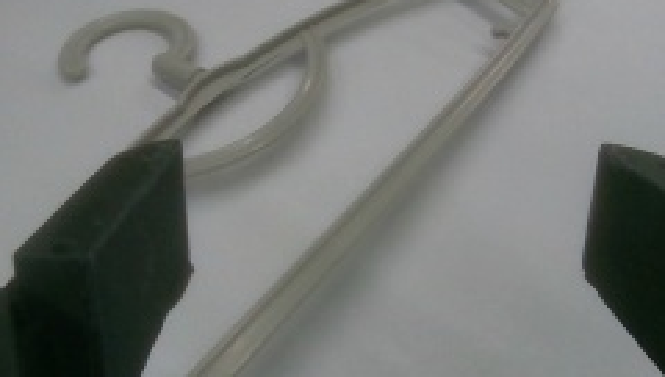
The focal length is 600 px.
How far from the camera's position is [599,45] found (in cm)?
30.5

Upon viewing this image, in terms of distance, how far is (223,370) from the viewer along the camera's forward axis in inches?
7.66

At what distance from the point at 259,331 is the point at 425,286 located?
0.060 meters

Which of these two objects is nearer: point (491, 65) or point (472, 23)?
point (491, 65)

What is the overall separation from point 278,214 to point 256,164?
0.027 meters

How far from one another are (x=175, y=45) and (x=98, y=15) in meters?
0.055

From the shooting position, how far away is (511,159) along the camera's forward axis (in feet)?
0.834

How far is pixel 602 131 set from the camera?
0.267m

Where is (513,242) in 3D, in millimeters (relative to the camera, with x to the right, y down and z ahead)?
(68, 20, 228)

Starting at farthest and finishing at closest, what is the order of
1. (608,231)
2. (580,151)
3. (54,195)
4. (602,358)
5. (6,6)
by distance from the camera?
(6,6) > (580,151) > (54,195) > (602,358) > (608,231)

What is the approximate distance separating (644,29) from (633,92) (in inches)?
2.23

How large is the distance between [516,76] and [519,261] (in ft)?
0.351

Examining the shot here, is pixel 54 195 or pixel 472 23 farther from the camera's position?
pixel 472 23

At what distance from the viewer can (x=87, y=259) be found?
0.219ft

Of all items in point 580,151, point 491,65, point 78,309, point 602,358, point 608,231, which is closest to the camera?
point 78,309

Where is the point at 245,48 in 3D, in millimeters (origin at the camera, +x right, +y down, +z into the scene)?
(-44, -70, 297)

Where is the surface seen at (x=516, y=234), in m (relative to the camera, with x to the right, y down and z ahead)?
(0.070, 0.017, 0.231)

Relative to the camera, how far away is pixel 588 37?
0.310 meters

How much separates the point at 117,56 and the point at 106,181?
0.229 metres

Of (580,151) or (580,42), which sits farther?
(580,42)

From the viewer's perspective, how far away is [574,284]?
21.8 cm

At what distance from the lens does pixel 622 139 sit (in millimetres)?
264

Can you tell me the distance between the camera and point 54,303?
68 mm
